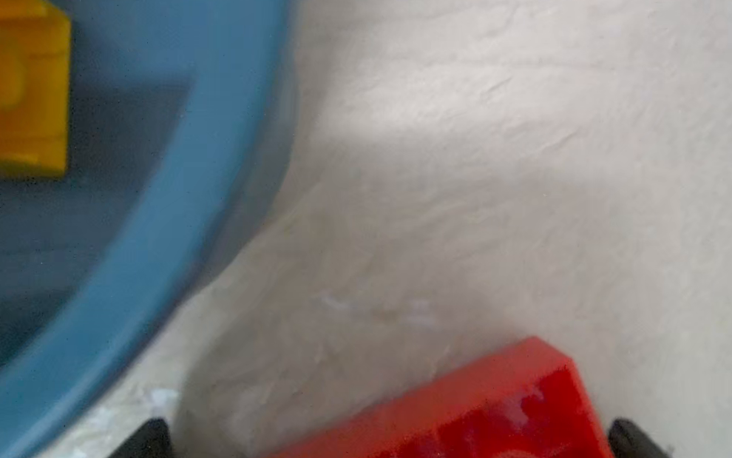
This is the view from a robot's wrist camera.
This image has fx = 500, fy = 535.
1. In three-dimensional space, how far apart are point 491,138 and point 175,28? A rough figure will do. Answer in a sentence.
I'd say 7 cm.
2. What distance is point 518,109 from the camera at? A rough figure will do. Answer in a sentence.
It's roughly 10 cm from the lens.
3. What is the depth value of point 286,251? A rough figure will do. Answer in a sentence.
It's about 10 cm away.
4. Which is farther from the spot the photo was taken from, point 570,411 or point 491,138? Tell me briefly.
Point 491,138, by depth.
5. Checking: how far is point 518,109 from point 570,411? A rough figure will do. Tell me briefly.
About 6 cm.
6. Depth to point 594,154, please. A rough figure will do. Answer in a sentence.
The camera is 10 cm from point 594,154.
